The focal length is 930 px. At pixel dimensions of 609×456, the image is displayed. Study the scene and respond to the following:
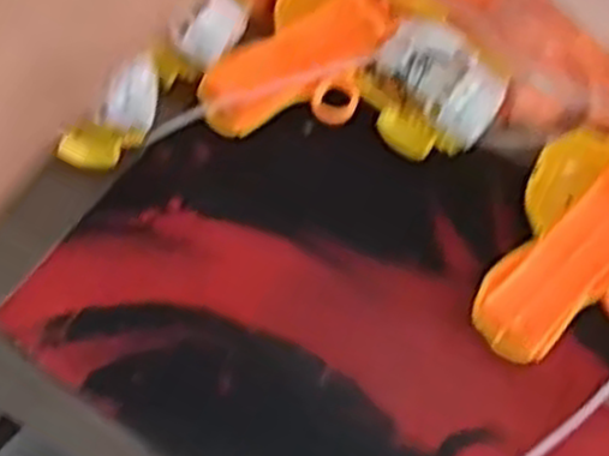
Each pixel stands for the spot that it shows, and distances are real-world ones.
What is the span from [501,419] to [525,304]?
57 mm

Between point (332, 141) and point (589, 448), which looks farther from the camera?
point (332, 141)

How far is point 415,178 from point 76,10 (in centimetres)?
34.3

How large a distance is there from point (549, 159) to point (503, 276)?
0.07m

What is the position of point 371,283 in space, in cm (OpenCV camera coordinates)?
(3.5, 2.9, 49.8)

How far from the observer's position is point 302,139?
515 millimetres

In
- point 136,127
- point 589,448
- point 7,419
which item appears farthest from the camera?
point 7,419

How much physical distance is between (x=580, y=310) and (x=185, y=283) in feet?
0.65

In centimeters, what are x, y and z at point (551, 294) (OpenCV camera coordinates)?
(12.0, 3.2, 46.1)

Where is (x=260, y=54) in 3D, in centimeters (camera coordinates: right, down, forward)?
(-2.4, -9.6, 50.8)

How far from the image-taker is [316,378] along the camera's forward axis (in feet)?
1.53

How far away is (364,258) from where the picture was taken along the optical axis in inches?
19.79

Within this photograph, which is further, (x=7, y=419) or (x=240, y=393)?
(x=7, y=419)

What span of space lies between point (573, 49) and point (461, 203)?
0.10 meters

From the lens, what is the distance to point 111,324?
1.545 feet

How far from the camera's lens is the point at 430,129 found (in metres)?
0.49

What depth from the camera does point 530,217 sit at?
479mm

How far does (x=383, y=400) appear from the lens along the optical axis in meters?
0.47

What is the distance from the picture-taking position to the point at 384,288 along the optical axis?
0.50 metres

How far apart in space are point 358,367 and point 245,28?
19.8 cm

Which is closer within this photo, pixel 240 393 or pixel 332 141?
pixel 240 393

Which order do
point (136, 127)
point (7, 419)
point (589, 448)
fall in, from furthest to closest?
point (7, 419), point (136, 127), point (589, 448)

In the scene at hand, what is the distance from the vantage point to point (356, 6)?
511mm
